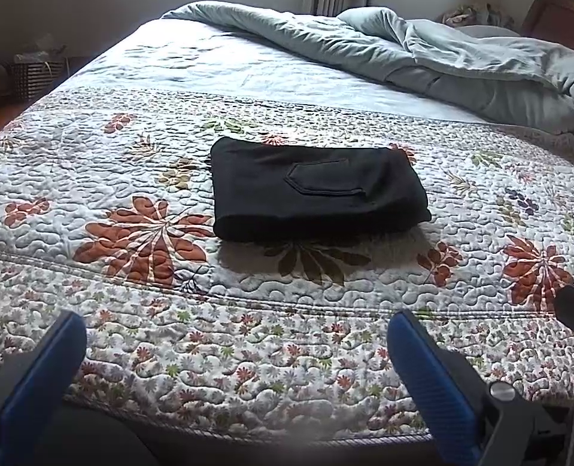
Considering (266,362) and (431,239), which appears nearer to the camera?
(266,362)

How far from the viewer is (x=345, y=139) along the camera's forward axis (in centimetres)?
75.7

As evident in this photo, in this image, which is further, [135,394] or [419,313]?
[419,313]

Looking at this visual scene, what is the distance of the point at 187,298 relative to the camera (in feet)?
1.289

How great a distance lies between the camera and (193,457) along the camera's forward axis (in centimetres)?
30.3

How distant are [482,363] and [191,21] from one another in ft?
5.440

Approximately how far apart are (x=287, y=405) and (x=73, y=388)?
204 millimetres

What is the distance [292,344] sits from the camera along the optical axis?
0.372 m

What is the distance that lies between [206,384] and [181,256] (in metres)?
0.168

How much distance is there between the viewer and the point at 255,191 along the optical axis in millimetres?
494

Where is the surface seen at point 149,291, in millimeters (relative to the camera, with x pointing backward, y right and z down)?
(-392, -153, 67)

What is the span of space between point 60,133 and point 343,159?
1.812 ft

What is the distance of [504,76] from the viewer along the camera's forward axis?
0.919 metres

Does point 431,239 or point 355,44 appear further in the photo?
point 355,44

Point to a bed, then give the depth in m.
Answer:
[174, 349], 0.342 m

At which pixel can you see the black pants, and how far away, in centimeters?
[315,195], 50.3 centimeters

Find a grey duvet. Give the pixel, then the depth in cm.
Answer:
[474, 73], 97.0 cm

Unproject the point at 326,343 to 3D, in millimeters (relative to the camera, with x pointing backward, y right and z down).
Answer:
(-382, 44, 117)

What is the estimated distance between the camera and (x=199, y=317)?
0.376 m

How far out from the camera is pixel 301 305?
414 mm
